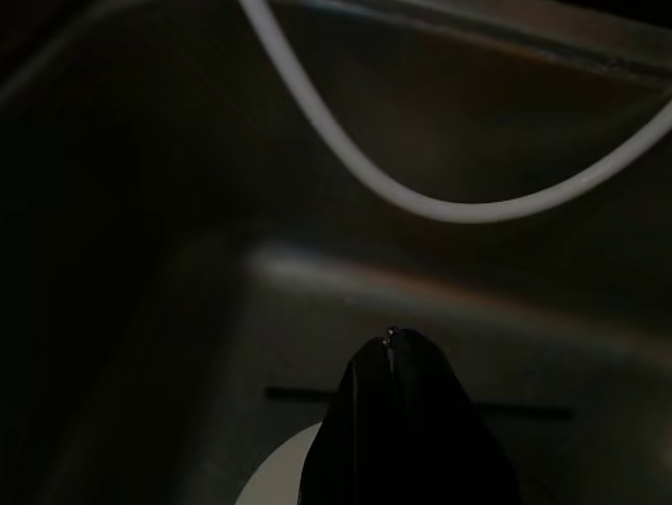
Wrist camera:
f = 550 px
- Camera-to-surface at [368, 352] range? No need to be exact. Spell it out.
- nine centimetres
- Give me the range from the camera to the surface at [246, 82]. No need to be exact. Spell it out.
- twenty-eight centimetres
- Depth of the surface at [450, 66] from the viewer? No need to be exact. Spell it out.
- twenty-eight centimetres
- What is the distance between the camera and the surface at [472, 311]? No need to be exact. Spell it out.
- thirty-nine centimetres
- depth from camera for the surface at [484, 344]
No need to be exact. Spell it out.
- thirty-eight centimetres
- the depth at the surface at [395, 294]? No need to be exact. Spell it out.
- thirty-nine centimetres
- What distance separates the surface at [558, 6] from the camera? No need to be exact. Spell it out.
- twenty-seven centimetres
- How far is the surface at [368, 352] from the surface at [450, 66]? No need to be exact. Spell it out.
- twenty-three centimetres
